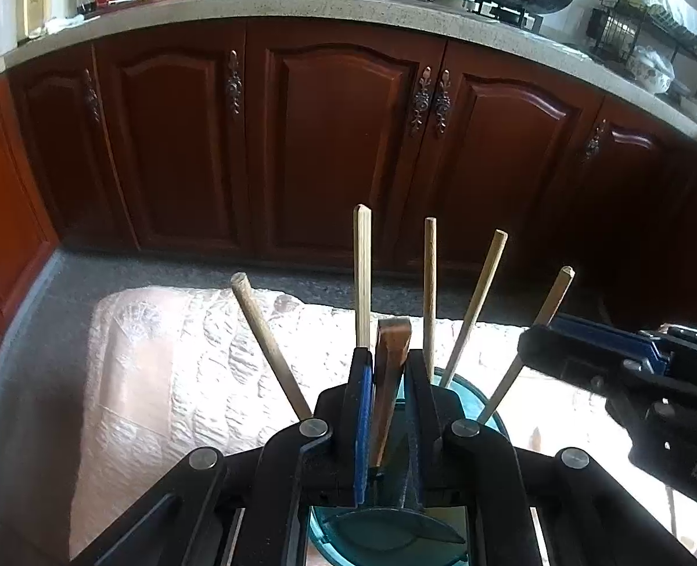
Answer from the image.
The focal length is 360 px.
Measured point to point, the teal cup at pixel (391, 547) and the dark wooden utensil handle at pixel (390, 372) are thirteen centimetres apart.
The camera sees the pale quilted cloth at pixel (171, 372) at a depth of twenty-eight centimetres.
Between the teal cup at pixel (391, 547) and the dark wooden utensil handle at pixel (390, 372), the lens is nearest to the dark wooden utensil handle.
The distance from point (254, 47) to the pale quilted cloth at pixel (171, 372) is sixty-four centimetres.
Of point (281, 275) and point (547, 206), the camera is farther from point (281, 275).
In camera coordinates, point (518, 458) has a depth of seven centimetres.
